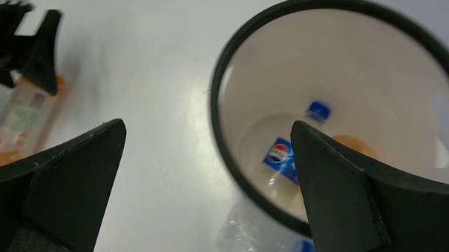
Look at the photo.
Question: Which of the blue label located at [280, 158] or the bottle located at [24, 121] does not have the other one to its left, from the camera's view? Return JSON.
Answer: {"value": "the bottle"}

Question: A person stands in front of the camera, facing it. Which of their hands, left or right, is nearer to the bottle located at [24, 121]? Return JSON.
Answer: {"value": "right"}

